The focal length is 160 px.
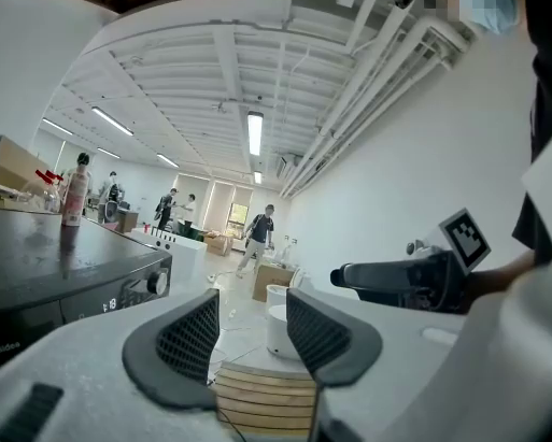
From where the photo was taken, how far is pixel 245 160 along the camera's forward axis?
3.657m

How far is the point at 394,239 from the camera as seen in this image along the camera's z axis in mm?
1121

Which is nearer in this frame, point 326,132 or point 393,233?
point 393,233

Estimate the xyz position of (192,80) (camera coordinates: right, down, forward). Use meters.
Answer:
(-1.066, -1.874, 1.544)

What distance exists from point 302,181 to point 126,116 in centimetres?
447.0

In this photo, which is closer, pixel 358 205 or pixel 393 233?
pixel 393 233

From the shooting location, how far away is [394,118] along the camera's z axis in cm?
122.4

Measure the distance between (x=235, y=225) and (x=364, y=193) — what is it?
12.022 feet

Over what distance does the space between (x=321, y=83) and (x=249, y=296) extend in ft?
10.809

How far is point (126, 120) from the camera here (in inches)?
96.88

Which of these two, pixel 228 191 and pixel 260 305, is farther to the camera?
pixel 228 191

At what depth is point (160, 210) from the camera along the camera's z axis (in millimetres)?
3961

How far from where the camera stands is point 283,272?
2.770 meters

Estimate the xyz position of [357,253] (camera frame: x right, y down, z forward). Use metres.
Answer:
(0.817, 0.325, 1.559)

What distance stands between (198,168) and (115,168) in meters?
2.917

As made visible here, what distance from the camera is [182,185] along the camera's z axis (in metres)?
4.207

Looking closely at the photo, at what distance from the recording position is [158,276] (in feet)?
1.228
